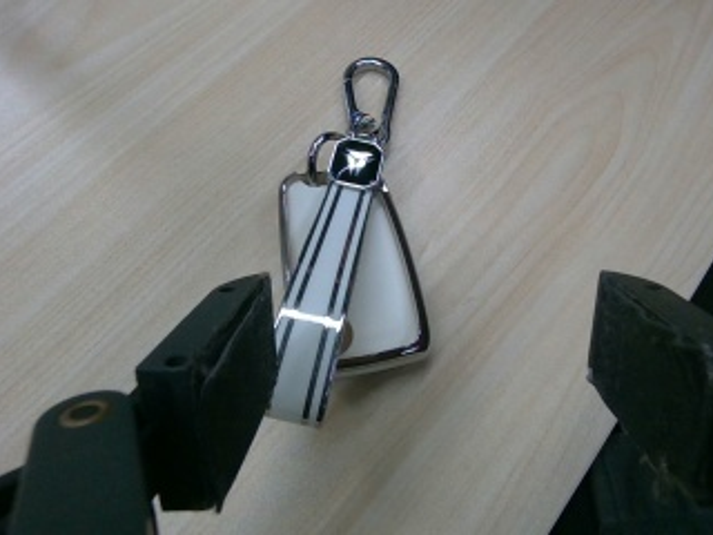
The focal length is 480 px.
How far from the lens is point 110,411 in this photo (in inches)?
2.62

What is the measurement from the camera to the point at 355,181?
0.485ft

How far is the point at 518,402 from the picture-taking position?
0.464ft

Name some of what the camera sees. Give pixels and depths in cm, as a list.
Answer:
- silver clasp (355, 163): 15.0 cm

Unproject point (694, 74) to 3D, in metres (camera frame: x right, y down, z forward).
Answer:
(0.139, -0.080, 0.187)

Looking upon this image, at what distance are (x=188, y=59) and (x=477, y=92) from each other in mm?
117

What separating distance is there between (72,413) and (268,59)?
166 millimetres

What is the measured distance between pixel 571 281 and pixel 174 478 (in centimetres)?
13.2

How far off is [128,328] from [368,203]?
0.278 feet

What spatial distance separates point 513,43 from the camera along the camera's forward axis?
7.72 inches

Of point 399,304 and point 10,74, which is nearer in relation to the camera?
point 399,304

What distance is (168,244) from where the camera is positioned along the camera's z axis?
0.167 metres

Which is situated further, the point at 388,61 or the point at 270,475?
the point at 388,61

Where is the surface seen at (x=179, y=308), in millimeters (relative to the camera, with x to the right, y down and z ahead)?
(-56, 13, 158)

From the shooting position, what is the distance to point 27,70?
19.9 cm

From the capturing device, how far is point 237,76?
0.635ft

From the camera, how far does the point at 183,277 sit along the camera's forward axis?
162 millimetres

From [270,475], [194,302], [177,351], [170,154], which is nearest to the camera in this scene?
[177,351]
